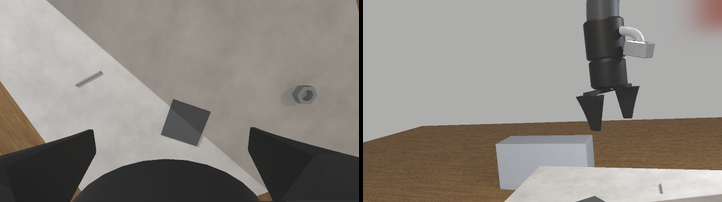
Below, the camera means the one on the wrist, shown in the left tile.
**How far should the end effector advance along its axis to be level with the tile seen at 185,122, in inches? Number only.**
6.2

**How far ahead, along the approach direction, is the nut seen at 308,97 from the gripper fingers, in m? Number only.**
0.150

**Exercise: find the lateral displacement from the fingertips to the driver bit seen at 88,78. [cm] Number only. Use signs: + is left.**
+12.9

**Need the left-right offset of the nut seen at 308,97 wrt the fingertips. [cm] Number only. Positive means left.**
-20.2

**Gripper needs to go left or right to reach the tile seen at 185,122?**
right

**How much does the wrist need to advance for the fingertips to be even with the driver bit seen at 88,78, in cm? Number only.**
16.1

